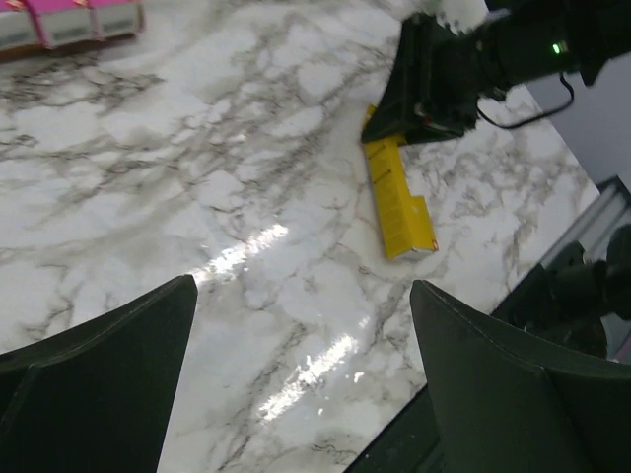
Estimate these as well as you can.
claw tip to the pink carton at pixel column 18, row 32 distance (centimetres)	29.5
